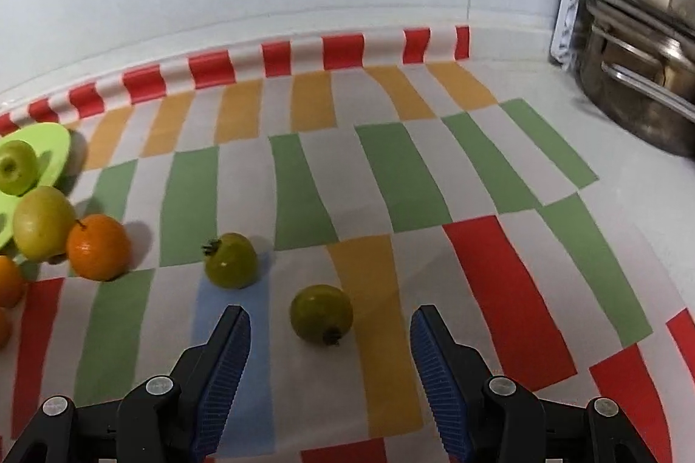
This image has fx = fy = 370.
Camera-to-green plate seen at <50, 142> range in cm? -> 28.7 centimetres
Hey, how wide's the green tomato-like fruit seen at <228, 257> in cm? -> 2.7 centimetres
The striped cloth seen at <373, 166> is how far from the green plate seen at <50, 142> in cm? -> 31.0 centimetres
